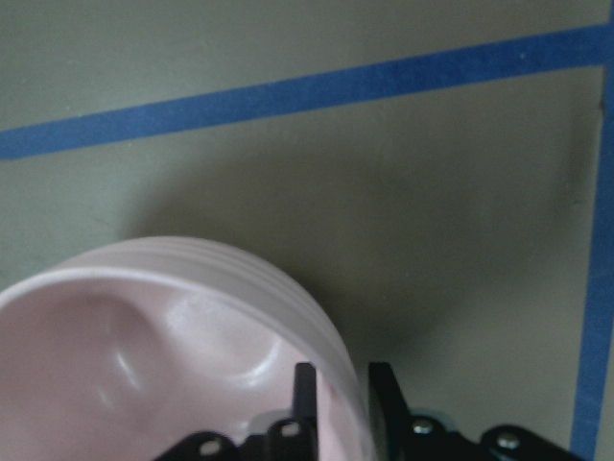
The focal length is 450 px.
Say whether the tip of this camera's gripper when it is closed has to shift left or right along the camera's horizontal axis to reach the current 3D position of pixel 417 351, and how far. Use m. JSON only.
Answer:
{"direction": "right", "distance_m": 0.029}

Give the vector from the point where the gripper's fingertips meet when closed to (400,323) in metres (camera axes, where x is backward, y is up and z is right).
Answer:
(-0.002, 0.025, 0.021)

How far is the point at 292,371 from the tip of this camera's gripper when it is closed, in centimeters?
2.2

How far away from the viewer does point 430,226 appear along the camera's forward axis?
145mm

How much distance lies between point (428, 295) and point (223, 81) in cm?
9.8

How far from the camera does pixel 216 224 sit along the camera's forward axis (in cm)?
15.4

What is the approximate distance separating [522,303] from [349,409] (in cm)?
7.2

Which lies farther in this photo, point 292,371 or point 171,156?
point 292,371

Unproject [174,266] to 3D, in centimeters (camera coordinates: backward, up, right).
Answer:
(-11.8, -0.9, -3.6)

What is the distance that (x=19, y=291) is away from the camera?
0.393ft

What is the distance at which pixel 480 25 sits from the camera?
0.387ft

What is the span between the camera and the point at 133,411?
173 mm

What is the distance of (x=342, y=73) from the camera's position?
0.420 ft

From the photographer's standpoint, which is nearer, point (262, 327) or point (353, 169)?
point (353, 169)

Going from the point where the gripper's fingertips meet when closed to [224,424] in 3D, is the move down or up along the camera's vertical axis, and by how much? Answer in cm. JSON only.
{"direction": "down", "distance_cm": 1.9}

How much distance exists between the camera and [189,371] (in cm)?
17.8

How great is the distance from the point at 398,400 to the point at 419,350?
0.132ft

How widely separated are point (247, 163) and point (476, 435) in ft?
0.470

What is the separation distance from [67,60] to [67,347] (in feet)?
0.313

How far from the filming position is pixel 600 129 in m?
0.125

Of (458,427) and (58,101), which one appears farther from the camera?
(458,427)

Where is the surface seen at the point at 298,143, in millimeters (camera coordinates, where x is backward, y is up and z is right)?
(-138, 27, -3)

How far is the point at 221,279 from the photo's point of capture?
0.120m

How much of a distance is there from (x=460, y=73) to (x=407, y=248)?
5.6 centimetres

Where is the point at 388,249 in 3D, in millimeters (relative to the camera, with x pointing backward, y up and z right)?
(-150, -6, 27)
